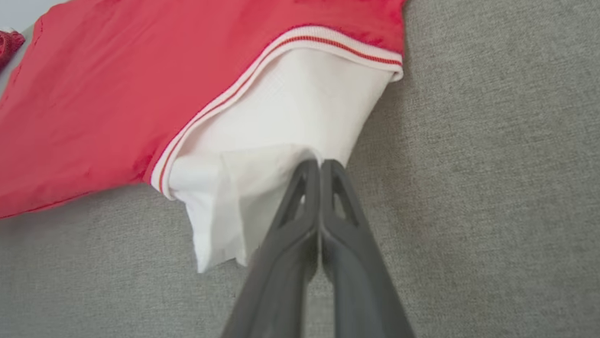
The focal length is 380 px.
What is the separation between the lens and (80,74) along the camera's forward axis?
33.7cm

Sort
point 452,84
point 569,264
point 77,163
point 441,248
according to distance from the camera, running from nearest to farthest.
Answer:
point 569,264, point 441,248, point 452,84, point 77,163

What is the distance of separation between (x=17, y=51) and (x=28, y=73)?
0.515ft

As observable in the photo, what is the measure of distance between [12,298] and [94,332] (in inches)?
3.83

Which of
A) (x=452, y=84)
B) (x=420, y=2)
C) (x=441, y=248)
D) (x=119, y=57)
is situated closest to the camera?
(x=441, y=248)

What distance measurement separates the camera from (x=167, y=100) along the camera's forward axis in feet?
0.821

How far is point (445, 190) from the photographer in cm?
14.2

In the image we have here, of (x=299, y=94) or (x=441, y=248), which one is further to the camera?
(x=299, y=94)

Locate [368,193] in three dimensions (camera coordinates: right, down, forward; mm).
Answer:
(28, 10, 155)

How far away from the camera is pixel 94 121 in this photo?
0.947ft

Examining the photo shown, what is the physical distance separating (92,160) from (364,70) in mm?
194

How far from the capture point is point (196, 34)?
27.0cm

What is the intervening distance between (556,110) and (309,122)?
0.307 feet

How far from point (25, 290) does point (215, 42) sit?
0.200 metres

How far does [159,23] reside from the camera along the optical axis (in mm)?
311

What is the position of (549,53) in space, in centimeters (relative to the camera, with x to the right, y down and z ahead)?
(9.9, -4.6, 14.1)

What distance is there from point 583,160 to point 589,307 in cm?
4.9

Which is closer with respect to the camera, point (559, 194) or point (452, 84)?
point (559, 194)

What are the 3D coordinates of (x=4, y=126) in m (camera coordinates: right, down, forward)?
(-0.257, -0.037, 0.347)

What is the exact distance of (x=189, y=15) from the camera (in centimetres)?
28.9

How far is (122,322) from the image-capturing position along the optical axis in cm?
19.6

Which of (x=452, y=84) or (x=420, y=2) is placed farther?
(x=420, y=2)

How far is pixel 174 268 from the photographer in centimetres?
18.8
